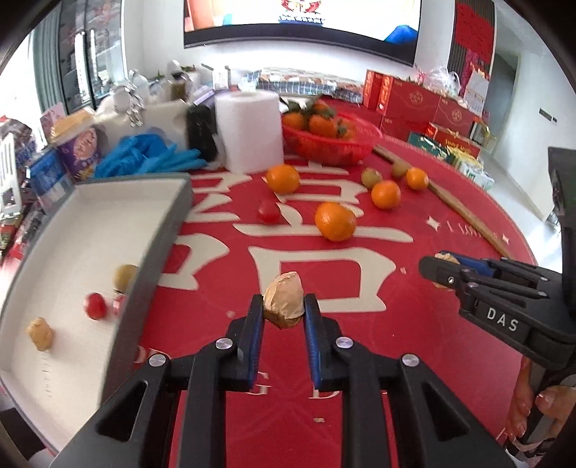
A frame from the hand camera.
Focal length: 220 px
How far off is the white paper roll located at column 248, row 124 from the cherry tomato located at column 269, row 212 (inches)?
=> 4.5
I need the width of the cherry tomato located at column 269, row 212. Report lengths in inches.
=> 0.8
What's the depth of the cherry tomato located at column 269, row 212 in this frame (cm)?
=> 20.2
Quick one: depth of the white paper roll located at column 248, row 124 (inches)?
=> 8.9
